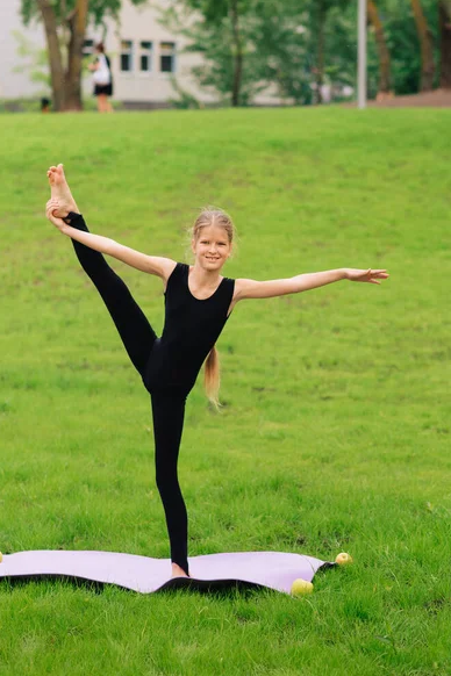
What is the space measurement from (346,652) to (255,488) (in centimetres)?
299

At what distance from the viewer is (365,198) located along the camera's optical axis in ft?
66.4

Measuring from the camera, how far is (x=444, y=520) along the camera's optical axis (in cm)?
693

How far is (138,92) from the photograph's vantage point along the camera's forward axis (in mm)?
63152

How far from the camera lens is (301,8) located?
2191 inches

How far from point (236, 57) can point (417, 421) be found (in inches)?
1870

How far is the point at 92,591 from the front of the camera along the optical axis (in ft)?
18.8

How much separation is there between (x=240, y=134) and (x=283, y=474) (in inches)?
631

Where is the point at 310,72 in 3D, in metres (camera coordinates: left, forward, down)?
(-4.96, 61.57, -15.42)

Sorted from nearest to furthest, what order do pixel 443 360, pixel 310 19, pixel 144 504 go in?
pixel 144 504
pixel 443 360
pixel 310 19

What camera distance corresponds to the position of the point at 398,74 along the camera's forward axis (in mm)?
56309

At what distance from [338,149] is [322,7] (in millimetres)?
34775

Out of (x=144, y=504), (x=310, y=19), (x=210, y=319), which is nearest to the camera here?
(x=210, y=319)

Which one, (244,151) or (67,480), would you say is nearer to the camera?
(67,480)

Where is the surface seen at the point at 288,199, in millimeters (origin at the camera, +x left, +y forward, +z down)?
(-1201, 20120, -2634)

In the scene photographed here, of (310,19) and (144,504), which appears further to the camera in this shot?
(310,19)

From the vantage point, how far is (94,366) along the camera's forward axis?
12.9 meters

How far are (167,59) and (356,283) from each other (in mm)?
49923

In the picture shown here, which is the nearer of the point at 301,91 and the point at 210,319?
the point at 210,319

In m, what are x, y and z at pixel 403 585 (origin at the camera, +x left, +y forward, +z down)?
(-0.98, 5.80, 1.36)

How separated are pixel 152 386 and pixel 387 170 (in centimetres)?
1640

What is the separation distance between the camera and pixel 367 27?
54.1 meters

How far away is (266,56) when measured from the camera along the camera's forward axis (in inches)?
2328
